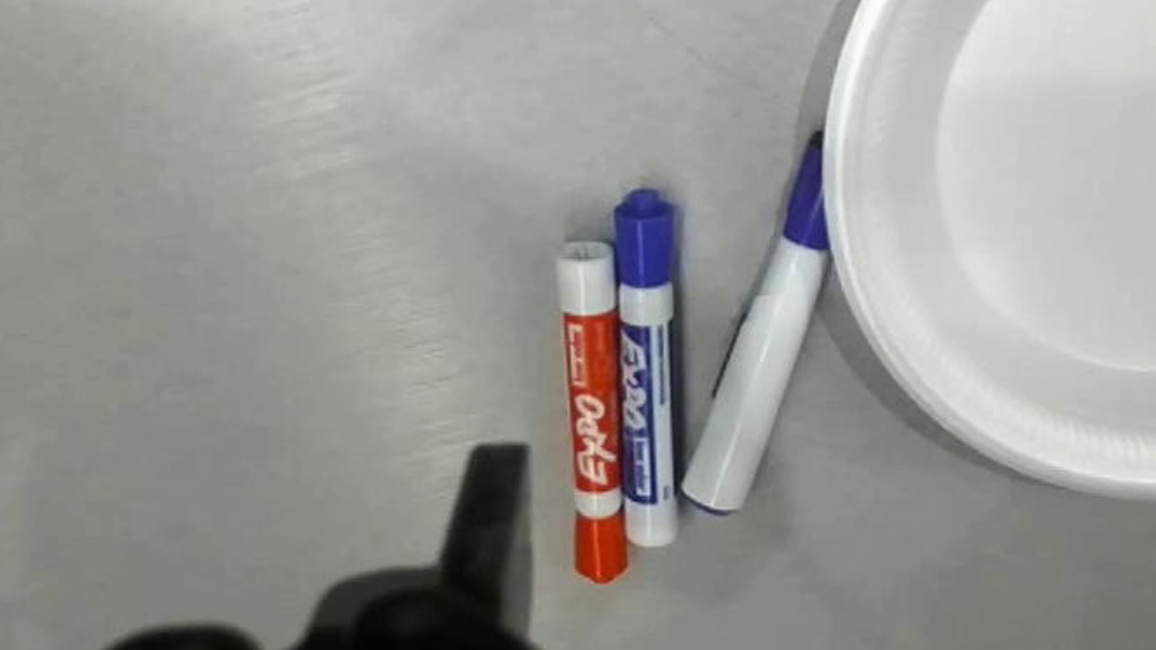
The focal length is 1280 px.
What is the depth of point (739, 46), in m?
0.38
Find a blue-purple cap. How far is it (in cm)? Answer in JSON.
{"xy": [643, 212], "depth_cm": 38.2}
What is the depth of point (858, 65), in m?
0.36
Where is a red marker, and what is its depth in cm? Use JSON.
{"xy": [589, 261], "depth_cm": 38.7}
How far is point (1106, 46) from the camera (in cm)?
36.7
